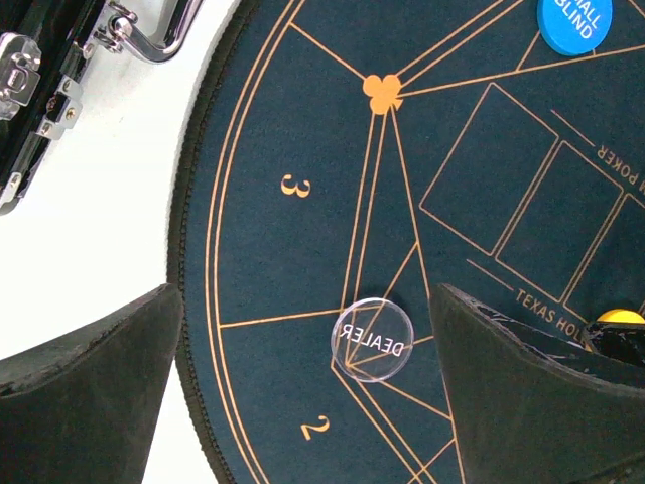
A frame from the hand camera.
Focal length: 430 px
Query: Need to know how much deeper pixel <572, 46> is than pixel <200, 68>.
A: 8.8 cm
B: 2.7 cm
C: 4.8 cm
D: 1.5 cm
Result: C
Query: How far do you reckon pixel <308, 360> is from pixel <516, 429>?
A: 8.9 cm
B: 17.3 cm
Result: B
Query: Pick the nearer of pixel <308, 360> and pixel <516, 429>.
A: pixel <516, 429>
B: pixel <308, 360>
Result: A
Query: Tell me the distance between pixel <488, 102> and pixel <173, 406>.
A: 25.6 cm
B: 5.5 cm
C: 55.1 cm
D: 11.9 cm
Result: A
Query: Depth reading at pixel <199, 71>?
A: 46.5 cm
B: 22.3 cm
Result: B
